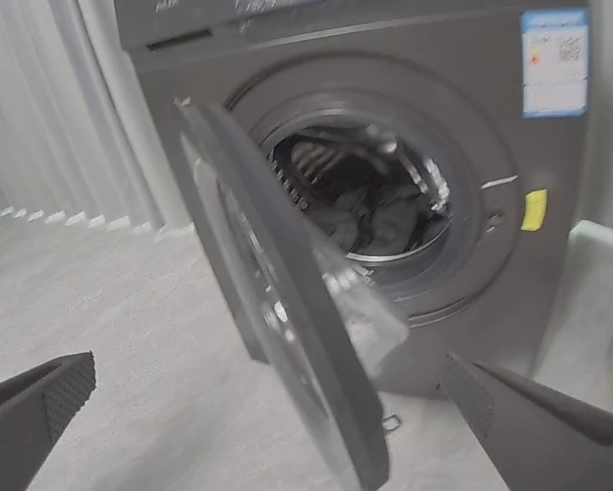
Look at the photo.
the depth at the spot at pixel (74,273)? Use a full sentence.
In camera coordinates, the spot at pixel (74,273) has a depth of 136 centimetres.
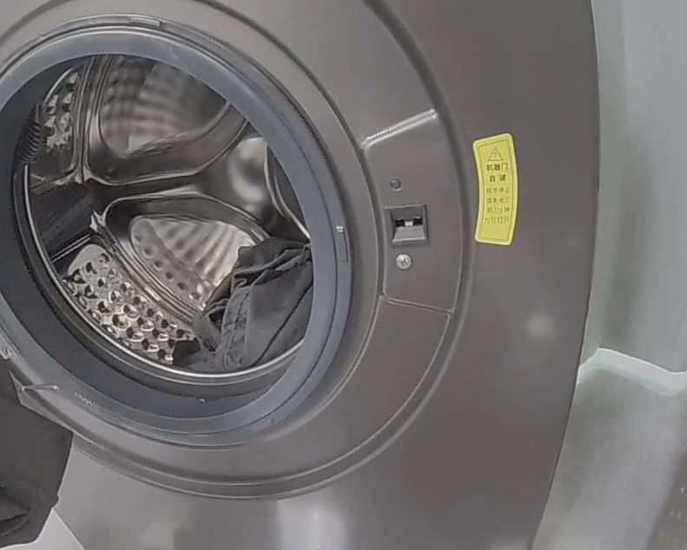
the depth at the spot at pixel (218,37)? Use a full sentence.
In camera coordinates, the spot at pixel (218,37) has a depth of 23 centimetres.
